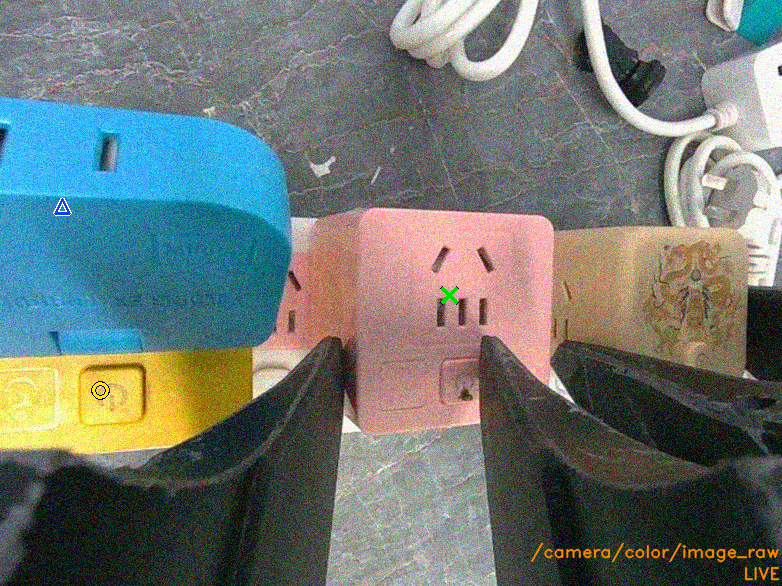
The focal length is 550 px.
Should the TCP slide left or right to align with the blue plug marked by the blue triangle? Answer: I'm going with left.
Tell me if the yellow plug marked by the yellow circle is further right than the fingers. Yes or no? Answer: No.
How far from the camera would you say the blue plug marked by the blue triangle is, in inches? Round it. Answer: It's 3 inches away.
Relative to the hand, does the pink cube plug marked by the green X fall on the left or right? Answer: Confirmed: right.
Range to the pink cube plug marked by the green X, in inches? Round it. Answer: The pink cube plug marked by the green X sits about 6 inches away.
